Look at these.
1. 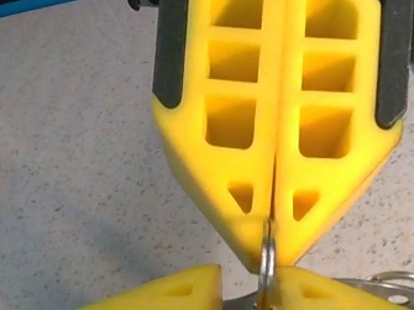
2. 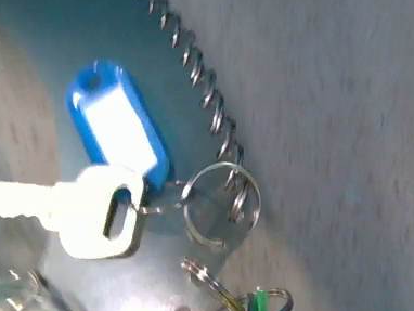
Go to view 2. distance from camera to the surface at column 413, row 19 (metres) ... 0.266
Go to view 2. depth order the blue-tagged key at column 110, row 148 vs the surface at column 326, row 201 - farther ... surface at column 326, row 201
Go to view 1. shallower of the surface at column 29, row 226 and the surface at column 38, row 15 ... surface at column 29, row 226
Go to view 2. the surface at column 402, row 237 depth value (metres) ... 0.215
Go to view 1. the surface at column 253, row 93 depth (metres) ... 0.094
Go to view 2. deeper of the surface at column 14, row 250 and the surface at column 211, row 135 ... surface at column 211, row 135
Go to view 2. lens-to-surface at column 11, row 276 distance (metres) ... 0.155
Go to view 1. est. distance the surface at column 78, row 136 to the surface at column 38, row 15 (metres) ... 0.313
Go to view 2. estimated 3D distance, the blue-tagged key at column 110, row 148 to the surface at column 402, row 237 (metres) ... 0.163
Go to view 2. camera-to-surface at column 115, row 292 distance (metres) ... 0.160
